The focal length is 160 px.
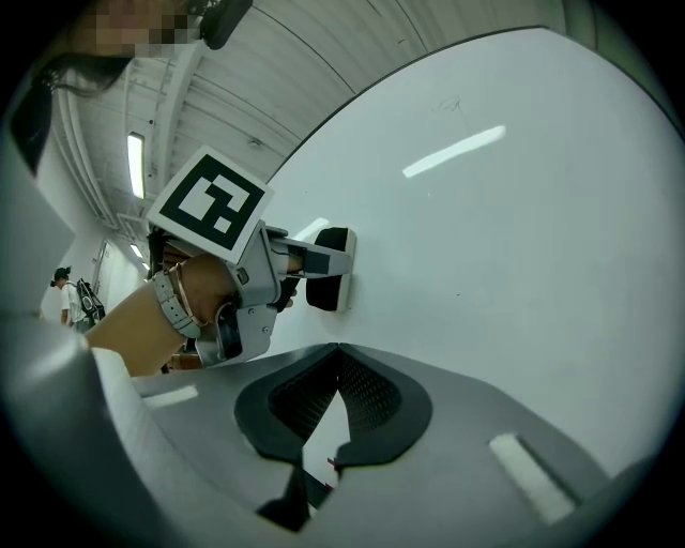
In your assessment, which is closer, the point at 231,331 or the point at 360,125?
the point at 231,331

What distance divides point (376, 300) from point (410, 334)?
0.054m

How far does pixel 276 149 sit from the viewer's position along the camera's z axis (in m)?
1.405

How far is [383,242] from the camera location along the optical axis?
0.190 m

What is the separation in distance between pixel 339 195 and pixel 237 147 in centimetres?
191.3

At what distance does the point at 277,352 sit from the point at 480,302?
34.7cm

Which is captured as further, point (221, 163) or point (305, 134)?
point (305, 134)

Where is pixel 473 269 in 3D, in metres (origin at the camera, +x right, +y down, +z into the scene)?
(0.118, -0.001, 0.123)

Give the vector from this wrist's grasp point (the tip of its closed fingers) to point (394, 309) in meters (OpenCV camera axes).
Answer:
(0.063, -0.011, 0.061)

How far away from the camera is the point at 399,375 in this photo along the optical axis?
2.73 inches

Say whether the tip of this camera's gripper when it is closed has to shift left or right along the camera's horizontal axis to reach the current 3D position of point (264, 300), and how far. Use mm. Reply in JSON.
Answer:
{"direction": "left", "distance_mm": 52}

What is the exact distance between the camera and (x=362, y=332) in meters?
0.188

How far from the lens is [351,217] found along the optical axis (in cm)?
23.2

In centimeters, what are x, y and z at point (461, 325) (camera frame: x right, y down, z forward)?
(10.6, 4.9, 12.2)

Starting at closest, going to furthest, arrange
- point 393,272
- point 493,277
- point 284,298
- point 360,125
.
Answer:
1. point 493,277
2. point 393,272
3. point 284,298
4. point 360,125

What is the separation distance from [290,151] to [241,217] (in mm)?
1916

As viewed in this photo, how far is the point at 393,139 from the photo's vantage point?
201 millimetres

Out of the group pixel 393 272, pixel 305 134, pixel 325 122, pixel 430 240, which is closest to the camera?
pixel 430 240

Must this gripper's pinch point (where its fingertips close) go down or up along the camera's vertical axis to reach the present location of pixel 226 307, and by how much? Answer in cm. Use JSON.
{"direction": "up", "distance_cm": 2.4}

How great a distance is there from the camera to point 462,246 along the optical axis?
0.430 ft

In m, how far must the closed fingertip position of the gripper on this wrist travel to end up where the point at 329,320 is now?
0.122

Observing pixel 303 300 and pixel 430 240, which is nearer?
pixel 430 240

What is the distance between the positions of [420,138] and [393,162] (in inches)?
2.01

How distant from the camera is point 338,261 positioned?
0.563 feet

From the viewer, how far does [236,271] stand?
0.094 meters

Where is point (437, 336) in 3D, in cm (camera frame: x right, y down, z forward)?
(8.9, 6.2, 13.4)

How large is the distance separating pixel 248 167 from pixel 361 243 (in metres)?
2.137
